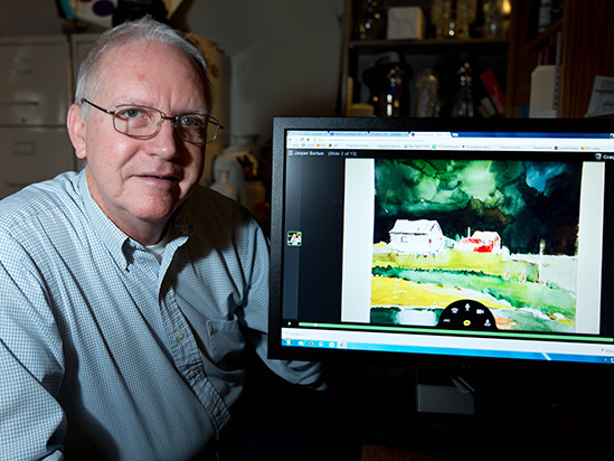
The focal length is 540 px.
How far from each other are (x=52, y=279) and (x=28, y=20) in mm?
2217

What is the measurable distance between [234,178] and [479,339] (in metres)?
1.85

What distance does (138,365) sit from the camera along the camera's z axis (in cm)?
82

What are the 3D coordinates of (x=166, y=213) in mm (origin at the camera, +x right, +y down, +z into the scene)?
(-224, -28, 852)

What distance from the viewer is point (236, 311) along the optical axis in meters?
1.06

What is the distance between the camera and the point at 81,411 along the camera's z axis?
76 centimetres

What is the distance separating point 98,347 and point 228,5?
241 centimetres

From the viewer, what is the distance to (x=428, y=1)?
2.56 metres

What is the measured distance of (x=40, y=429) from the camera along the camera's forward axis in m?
0.65

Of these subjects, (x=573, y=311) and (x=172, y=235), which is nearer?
(x=573, y=311)

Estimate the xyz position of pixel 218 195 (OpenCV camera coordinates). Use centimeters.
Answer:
(-18, -7, 111)

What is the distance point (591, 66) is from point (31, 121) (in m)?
2.23

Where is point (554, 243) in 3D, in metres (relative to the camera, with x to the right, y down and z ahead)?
(0.34, 0.02, 0.74)

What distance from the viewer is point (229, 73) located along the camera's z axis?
2.80 m

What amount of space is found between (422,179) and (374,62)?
199 cm

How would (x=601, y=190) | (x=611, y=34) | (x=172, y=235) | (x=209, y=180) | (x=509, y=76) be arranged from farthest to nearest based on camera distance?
1. (x=209, y=180)
2. (x=509, y=76)
3. (x=611, y=34)
4. (x=172, y=235)
5. (x=601, y=190)

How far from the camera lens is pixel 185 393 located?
86 cm

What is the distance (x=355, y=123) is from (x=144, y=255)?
15.8 inches

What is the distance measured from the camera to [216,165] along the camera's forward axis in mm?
2482

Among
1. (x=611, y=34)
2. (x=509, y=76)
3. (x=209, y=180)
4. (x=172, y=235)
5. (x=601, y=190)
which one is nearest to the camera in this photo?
(x=601, y=190)

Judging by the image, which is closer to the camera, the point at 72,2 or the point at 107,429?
the point at 107,429

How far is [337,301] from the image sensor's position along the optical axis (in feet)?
2.53

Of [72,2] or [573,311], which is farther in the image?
[72,2]
